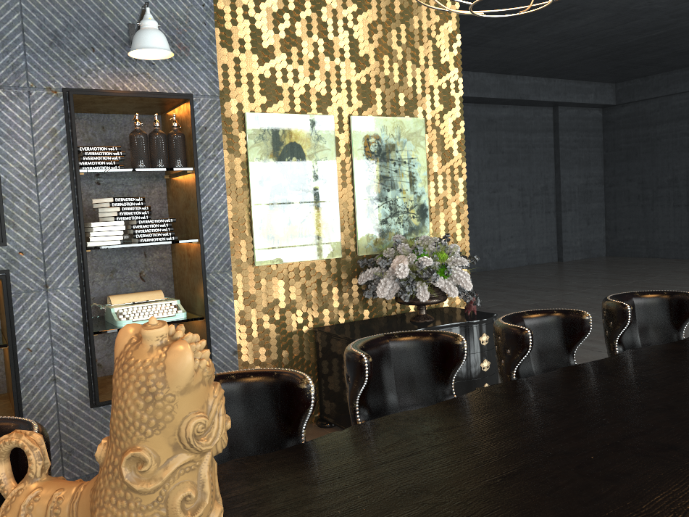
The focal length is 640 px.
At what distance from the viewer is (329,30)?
481cm

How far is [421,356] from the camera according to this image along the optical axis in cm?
252

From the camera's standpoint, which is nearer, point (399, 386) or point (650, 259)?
point (399, 386)

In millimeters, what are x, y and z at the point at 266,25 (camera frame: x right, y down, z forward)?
(-554, -1653, 4553)

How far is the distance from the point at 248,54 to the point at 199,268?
1561 millimetres

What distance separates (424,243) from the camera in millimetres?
4720

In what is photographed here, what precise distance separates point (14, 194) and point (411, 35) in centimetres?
322

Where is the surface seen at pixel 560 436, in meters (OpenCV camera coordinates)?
(0.61, 0.50, 1.82)

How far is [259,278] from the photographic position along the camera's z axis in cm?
459

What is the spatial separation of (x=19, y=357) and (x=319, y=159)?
2.38m

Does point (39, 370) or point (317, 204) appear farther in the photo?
point (317, 204)

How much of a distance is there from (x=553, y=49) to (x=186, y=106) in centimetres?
973

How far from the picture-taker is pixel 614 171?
53.6ft

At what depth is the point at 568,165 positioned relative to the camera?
52.2 ft

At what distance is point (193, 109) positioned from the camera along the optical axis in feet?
13.2

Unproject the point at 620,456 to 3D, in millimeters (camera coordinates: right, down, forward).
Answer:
(711, 509, 1652)

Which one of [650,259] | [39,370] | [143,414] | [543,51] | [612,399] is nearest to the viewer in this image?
[143,414]

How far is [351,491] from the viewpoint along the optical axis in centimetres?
154

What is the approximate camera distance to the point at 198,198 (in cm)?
401

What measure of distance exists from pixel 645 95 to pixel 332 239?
13.2 m

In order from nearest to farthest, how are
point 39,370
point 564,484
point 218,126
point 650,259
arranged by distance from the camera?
point 564,484 < point 39,370 < point 218,126 < point 650,259

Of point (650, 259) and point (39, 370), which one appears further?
point (650, 259)

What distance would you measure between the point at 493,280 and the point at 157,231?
997cm
